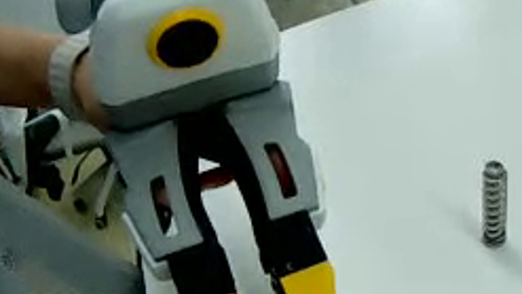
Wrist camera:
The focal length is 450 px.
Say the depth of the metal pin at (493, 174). 0.244 metres
